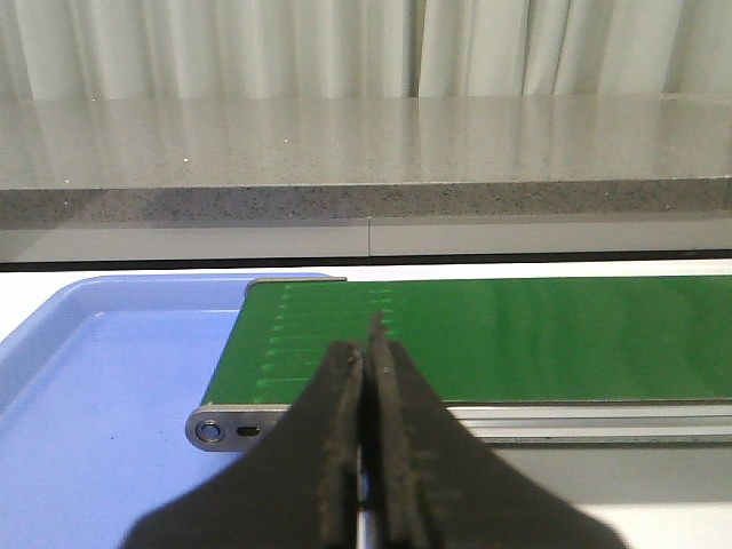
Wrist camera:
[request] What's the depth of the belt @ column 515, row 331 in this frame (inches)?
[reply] It's 14.5 inches away.
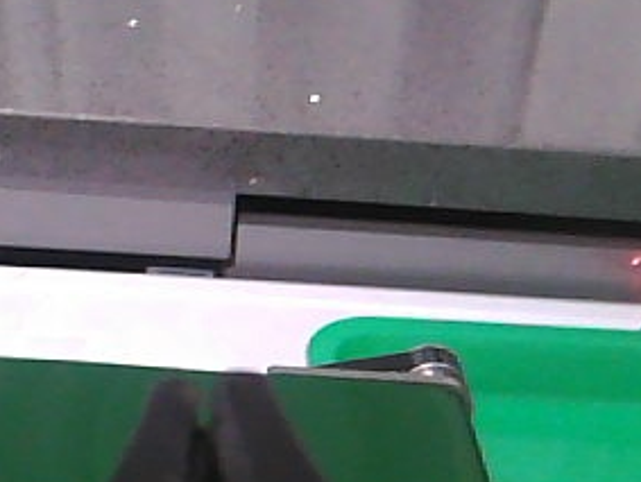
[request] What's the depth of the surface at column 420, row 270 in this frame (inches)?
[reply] It's 25.5 inches away.
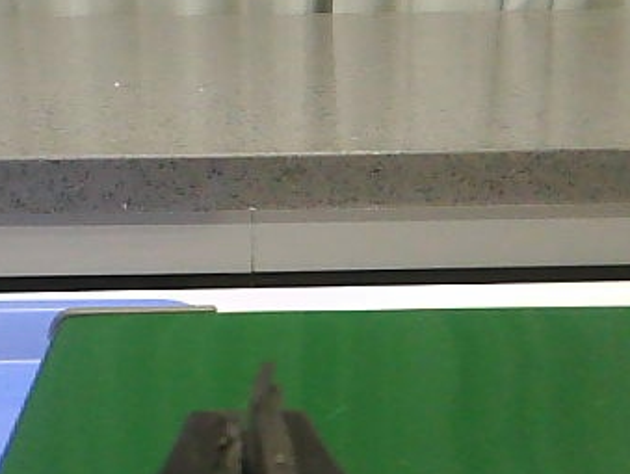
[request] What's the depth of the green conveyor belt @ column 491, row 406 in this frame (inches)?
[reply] It's 14.3 inches away.
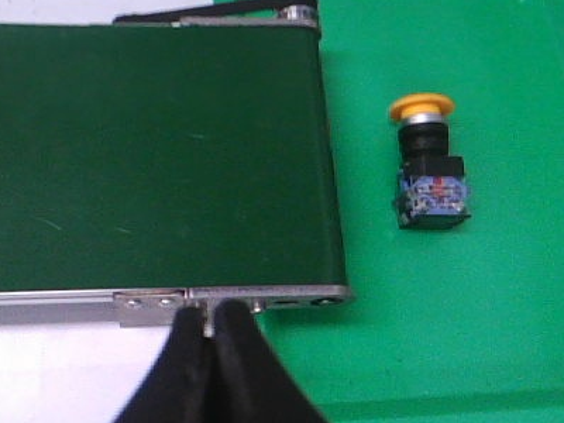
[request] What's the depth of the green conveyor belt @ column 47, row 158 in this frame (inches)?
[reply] It's 13.0 inches away.
